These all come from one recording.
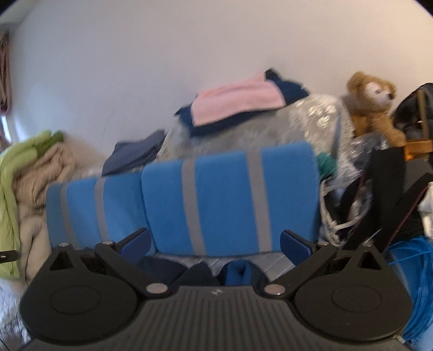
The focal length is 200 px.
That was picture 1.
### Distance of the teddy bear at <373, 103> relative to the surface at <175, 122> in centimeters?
75.8

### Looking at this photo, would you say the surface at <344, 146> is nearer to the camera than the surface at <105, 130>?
Yes

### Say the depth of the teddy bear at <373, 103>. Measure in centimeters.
53.5

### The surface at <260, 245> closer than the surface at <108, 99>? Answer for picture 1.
Yes

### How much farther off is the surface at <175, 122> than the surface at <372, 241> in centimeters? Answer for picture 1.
29.9

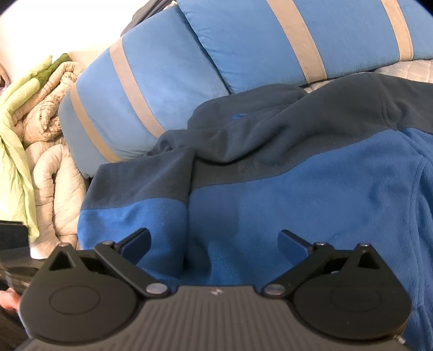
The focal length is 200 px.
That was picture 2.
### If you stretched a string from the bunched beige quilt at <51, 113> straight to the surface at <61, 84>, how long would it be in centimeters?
16.5

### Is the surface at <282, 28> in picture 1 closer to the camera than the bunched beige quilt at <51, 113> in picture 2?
No

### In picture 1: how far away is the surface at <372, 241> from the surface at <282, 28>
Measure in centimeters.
82.1

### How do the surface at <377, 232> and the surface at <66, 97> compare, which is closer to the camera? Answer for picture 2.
surface at <377, 232>

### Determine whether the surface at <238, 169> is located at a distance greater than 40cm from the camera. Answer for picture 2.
No

